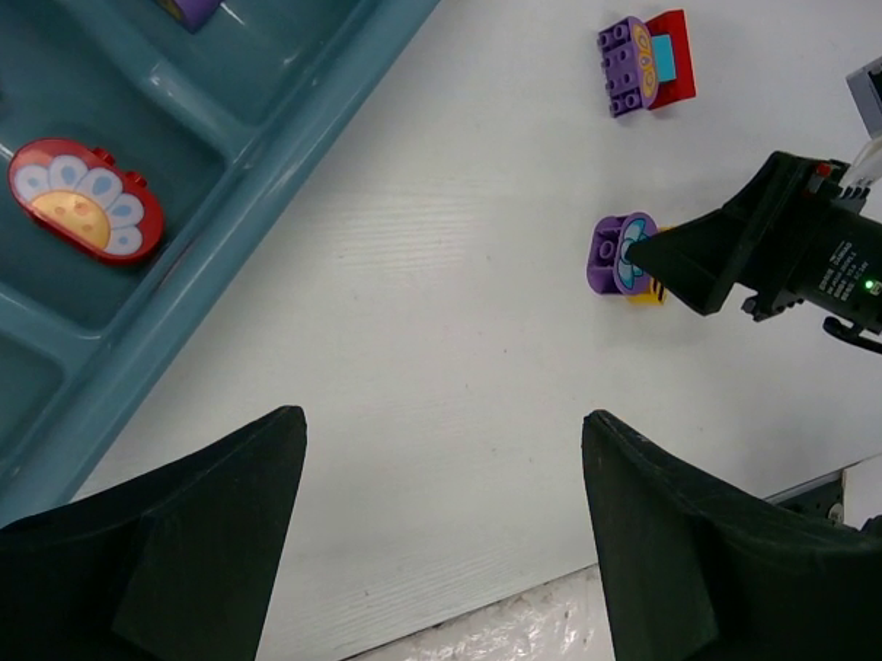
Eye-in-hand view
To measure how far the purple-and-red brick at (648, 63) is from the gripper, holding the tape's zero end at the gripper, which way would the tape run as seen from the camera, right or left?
Right.
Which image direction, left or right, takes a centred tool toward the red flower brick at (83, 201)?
Left.
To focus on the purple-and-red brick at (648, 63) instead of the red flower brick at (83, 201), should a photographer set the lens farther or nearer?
Farther.
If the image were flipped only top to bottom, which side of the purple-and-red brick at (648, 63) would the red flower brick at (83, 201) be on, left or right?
Left.
